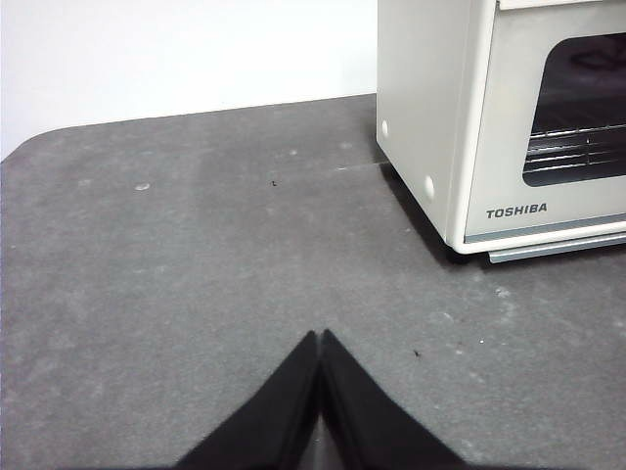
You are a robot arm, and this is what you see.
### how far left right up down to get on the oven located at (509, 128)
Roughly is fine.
Right 106 mm / up 39 mm.

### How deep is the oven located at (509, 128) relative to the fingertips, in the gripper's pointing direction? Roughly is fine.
155 mm.

